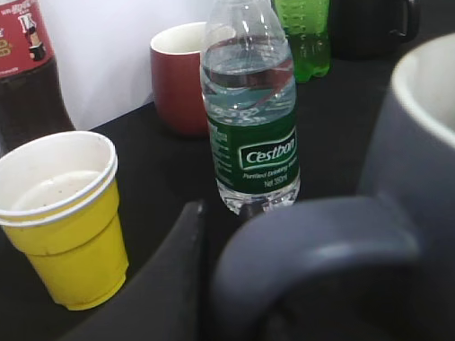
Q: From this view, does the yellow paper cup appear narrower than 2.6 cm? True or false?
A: False
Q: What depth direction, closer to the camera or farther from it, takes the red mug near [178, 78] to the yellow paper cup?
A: Closer
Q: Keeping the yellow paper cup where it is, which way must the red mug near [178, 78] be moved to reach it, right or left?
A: Left
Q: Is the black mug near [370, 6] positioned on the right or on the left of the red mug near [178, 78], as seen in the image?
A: Right
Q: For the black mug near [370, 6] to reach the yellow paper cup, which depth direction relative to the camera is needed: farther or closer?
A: Closer
